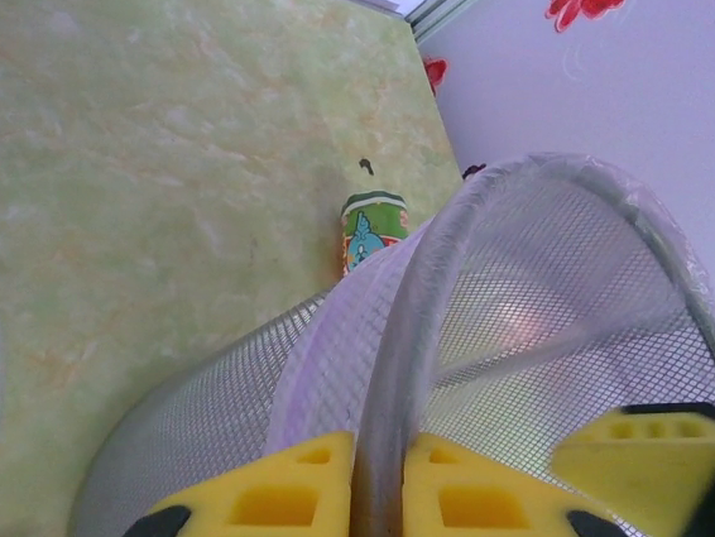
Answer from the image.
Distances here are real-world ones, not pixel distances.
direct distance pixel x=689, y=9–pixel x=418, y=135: 32.3 cm.
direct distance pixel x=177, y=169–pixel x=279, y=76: 16.7 cm.
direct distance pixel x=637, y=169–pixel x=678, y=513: 50.3 cm.
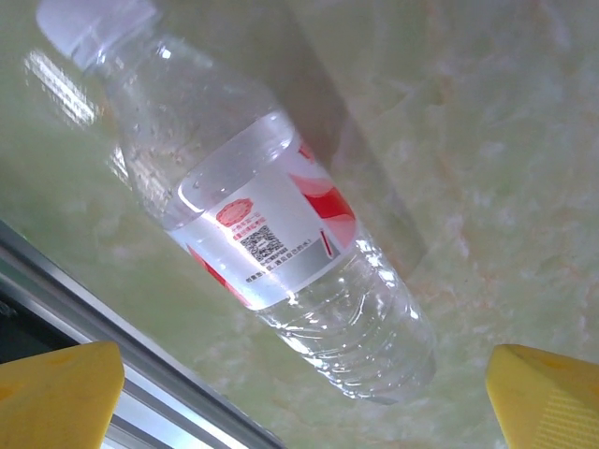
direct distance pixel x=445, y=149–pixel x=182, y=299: 16.7 cm.
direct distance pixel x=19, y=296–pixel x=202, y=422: 15.1 cm.
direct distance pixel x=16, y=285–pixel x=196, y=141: 13.9 cm.
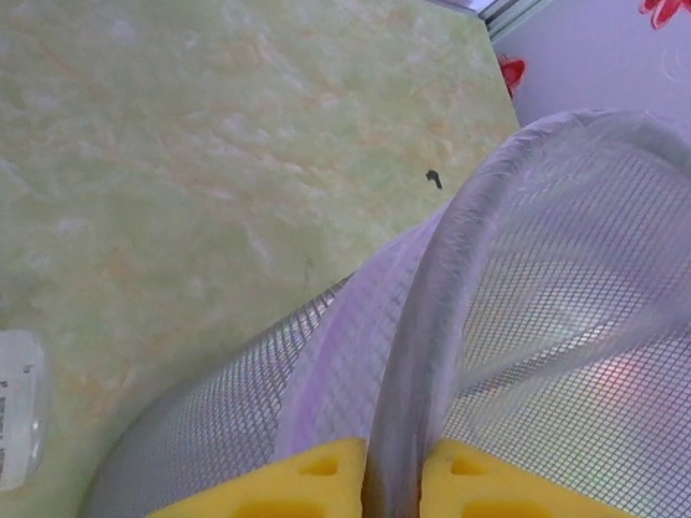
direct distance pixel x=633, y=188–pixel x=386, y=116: 36.4 cm.
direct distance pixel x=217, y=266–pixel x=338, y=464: 32.0 cm.
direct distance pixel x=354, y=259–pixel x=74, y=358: 21.6 cm.
